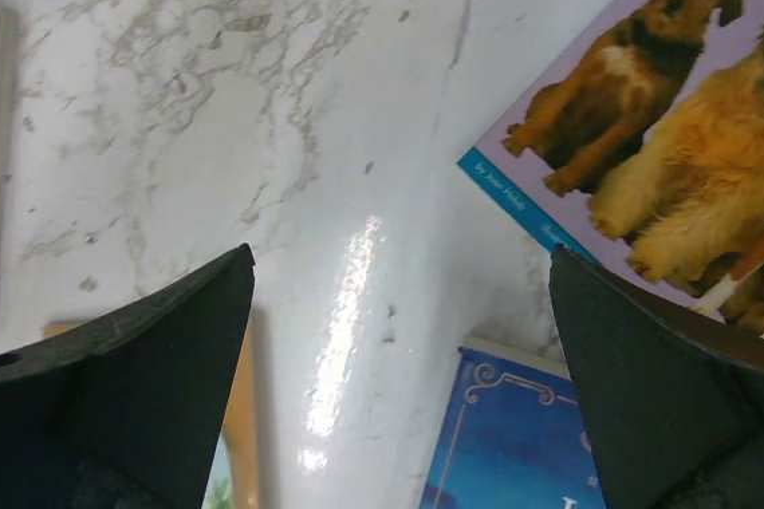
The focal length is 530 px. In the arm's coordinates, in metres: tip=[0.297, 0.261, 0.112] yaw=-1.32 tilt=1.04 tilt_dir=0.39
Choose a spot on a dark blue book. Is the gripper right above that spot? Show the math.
Dark blue book: at (514, 448)
Going straight down, the gripper lands at: (448, 265)
Error right in the image: about 0.028 m
Error up in the image: about -0.072 m
Image right, in the arm's axes = (cos(yaw), sin(yaw)) = (cos(-1.32), sin(-1.32)) = (0.248, -0.969)
Image up, in the arm's axes = (-sin(yaw), cos(yaw)) = (0.969, 0.248)
Move = error right * image right + error up * image up = 0.028 * (0.248, -0.969) + (-0.072) * (0.969, 0.248) = (-0.063, -0.045) m
Goal = tip + move = (0.297, 0.261) + (-0.063, -0.045) = (0.234, 0.216) m
Length of the move = sqrt((-0.063)^2 + (-0.045)^2) = 0.077 m
Lined up (within 0.02 m)? 0.077 >= 0.02, so no
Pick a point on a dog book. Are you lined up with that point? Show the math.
Dog book: at (669, 150)
Going straight down, the gripper lands at: (448, 265)
Error right in the image: about 0.098 m
Error up in the image: about 0.048 m
Image right, in the arm's axes = (cos(yaw), sin(yaw)) = (cos(-1.32), sin(-1.32)) = (0.248, -0.969)
Image up, in the arm's axes = (-sin(yaw), cos(yaw)) = (0.969, 0.248)
Move = error right * image right + error up * image up = 0.098 * (0.248, -0.969) + 0.048 * (0.969, 0.248) = (0.071, -0.083) m
Goal = tip + move = (0.297, 0.261) + (0.071, -0.083) = (0.368, 0.178) m
Length of the move = sqrt(0.071^2 + (-0.083)^2) = 0.109 m
Lined up (within 0.02 m)? 0.109 >= 0.02, so no
